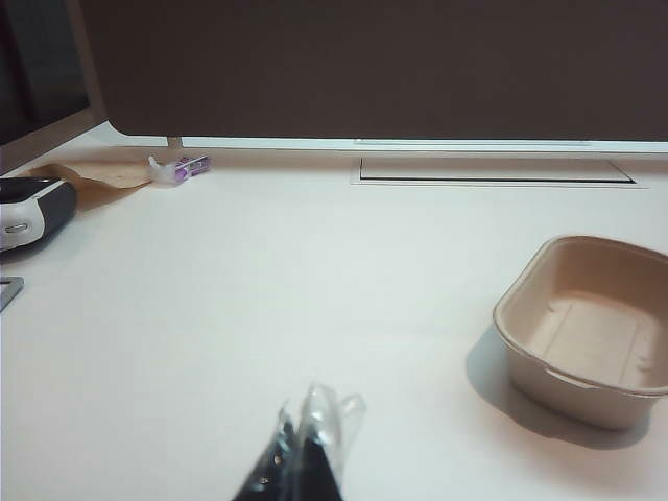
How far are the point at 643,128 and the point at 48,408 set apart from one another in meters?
0.840

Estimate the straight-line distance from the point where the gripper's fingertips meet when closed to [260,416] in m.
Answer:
0.222

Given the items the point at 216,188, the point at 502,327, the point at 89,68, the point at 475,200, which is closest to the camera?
the point at 502,327

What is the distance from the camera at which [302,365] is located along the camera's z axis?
0.343 m

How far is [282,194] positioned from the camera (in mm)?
633

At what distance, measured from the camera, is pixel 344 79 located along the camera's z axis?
28.76 inches

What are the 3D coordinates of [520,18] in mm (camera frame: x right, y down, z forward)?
(248, -327, 667)

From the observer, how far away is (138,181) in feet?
2.163

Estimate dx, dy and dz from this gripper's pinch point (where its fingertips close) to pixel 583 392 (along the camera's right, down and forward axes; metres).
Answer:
(0.144, 0.041, 0.171)

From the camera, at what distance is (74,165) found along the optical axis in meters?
0.733

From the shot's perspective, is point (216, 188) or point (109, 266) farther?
point (216, 188)

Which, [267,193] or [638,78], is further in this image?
[638,78]

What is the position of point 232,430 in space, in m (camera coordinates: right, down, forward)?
(-0.068, 0.110, 0.293)

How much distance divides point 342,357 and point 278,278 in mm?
127

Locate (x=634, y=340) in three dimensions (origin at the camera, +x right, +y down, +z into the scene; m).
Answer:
(0.221, 0.067, 0.361)

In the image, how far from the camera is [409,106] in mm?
746

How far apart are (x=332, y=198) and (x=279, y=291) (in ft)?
0.724

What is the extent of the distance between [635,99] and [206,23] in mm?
651

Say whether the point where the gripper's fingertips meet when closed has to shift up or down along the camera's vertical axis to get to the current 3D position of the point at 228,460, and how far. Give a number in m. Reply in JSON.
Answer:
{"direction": "down", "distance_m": 0.083}

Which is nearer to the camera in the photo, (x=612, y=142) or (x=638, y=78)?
(x=638, y=78)

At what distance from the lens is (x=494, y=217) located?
0.564m

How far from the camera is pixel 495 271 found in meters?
0.455

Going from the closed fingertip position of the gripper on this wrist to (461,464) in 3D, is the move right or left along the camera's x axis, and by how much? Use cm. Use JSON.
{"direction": "right", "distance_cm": 7.7}

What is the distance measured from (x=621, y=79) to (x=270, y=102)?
1.738ft

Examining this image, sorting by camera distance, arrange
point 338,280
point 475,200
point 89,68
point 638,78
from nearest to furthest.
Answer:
point 338,280 < point 475,200 < point 638,78 < point 89,68

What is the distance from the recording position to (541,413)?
0.989 ft

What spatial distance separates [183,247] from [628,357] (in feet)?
1.365
